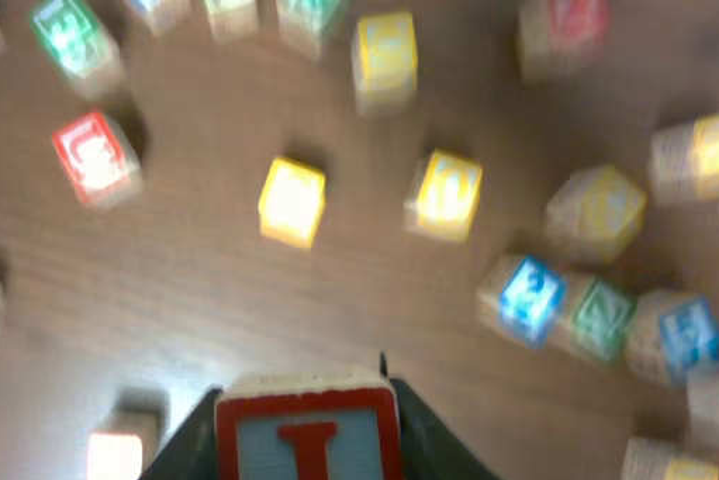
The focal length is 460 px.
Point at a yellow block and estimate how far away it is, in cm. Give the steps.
Position in the image: (386, 33)
Edges: (360, 53), (415, 46)
Size in pixels = √((415 - 360)² + (53 - 46)²) = 55 px
Real size ≈ 3.0 cm
Distance = focal length · real size / size in pixels = 460 · 3.0 / 55 = 25.1 cm
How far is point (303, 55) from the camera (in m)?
0.273
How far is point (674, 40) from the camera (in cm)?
27.8
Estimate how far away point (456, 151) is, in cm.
27.7
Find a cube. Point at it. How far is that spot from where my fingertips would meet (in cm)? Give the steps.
Where the fingertips would meet: pixel (293, 419), depth ≈ 9.5 cm
Cube: pixel (291, 201), depth ≈ 24.5 cm
Ahead = object depth - fingertip depth = 24.5 - 9.5 = 15.0 cm
Right of the fingertips ≈ -0.1 cm
Down from the fingertips ≈ -6.1 cm
Distance = √(ahead² + right² + down²) = √(15.0² + (-0.1)² + (-6.1)²) = 16.2 cm
